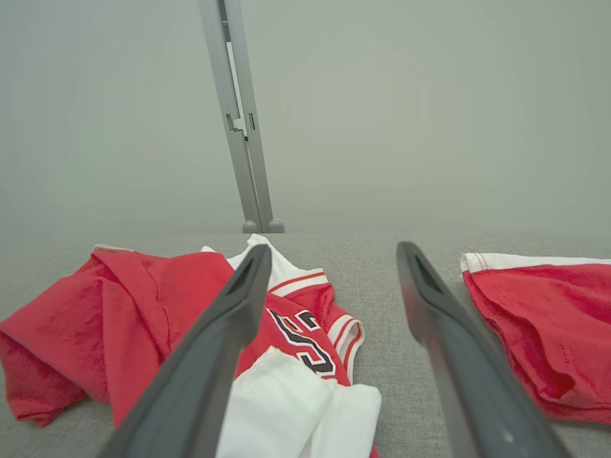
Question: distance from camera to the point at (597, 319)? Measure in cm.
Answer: It's about 23.0 cm away.

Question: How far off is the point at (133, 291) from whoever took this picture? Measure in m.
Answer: Its depth is about 0.245 m.

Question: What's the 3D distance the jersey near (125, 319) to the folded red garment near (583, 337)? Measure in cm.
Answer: 31.4 cm

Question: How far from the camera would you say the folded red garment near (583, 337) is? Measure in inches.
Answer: The folded red garment near (583, 337) sits about 7.8 in away.

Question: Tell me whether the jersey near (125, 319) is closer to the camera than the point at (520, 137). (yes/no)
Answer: Yes.

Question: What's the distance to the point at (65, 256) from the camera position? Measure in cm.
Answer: I'd say 45.8 cm.

